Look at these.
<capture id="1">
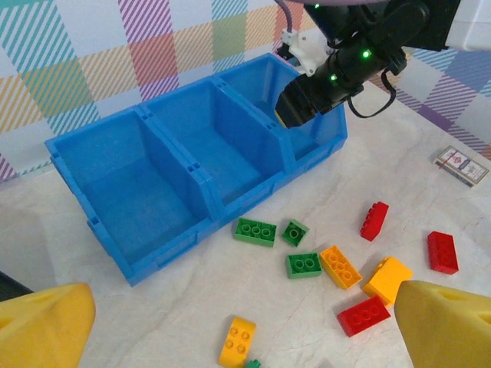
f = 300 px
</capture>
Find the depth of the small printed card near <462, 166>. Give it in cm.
60.5 centimetres
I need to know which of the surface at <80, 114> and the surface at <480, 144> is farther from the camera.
the surface at <480, 144>
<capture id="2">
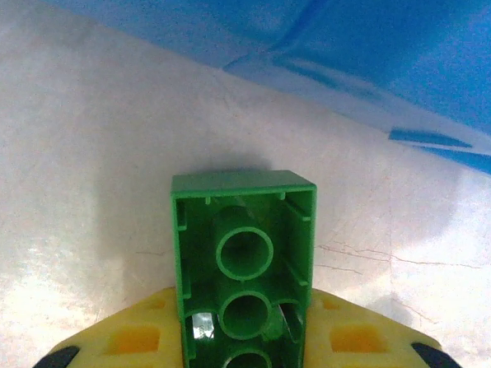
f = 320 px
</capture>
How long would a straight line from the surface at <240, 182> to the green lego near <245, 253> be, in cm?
1.9 centimetres
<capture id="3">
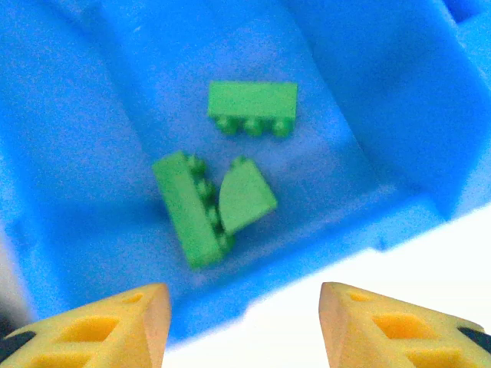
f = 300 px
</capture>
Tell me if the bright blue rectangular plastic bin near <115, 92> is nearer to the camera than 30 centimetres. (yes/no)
yes
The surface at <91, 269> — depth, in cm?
11.0 centimetres
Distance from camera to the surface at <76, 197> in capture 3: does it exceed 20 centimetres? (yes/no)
no
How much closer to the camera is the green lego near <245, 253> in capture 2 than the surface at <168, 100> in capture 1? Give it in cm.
44.7 centimetres
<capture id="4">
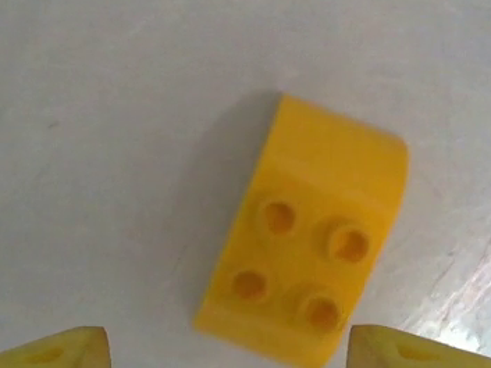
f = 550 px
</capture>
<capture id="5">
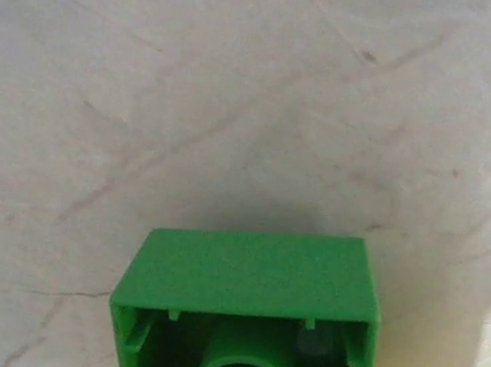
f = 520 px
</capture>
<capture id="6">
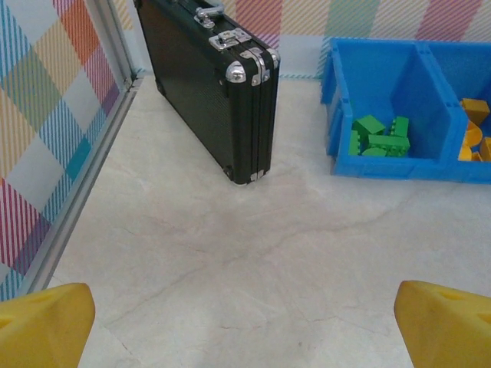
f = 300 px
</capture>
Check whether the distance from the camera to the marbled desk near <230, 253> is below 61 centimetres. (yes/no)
yes
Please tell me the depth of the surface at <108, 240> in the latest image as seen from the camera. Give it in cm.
42.2 centimetres
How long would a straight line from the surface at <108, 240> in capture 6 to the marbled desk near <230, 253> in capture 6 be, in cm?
17.4 centimetres
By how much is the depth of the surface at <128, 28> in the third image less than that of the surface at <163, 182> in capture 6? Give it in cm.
27.6 centimetres
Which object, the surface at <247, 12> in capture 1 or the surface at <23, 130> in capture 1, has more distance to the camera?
the surface at <247, 12> in capture 1
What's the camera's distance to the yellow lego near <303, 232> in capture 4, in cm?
11.8 centimetres
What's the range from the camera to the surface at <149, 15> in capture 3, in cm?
20.4 centimetres
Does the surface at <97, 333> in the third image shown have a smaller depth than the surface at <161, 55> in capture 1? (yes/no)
yes
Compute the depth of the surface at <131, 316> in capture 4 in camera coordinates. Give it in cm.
14.4 centimetres
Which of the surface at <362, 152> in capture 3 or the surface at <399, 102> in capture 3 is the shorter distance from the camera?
the surface at <399, 102> in capture 3
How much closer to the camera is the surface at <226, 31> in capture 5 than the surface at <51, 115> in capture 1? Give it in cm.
44.6 centimetres
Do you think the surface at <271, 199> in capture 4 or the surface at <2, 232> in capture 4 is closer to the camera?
the surface at <271, 199> in capture 4
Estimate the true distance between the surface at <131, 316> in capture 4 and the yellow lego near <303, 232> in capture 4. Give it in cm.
5.5 centimetres
